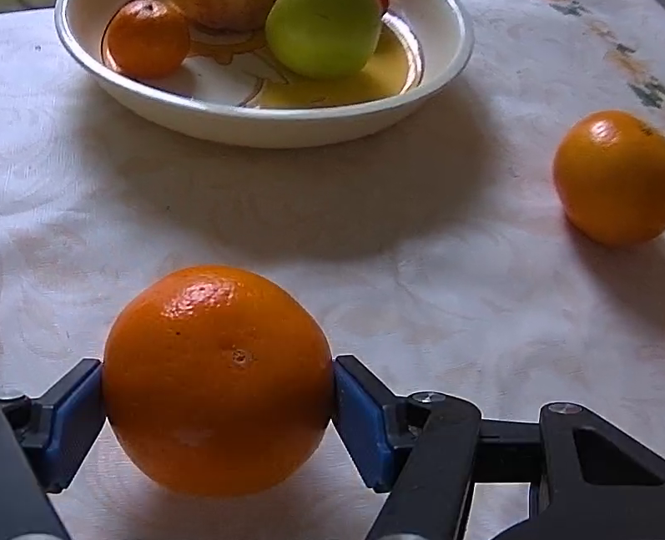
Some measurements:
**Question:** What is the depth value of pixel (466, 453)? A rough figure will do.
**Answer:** Looks like 9 cm.

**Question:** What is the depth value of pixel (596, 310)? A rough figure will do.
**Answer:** Looks like 23 cm.

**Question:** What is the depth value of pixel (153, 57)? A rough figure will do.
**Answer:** Looks like 25 cm.

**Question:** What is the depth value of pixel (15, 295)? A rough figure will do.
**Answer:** Looks like 19 cm.

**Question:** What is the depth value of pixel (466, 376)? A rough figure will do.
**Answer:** Looks like 20 cm.

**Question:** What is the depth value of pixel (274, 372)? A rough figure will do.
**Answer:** Looks like 13 cm.

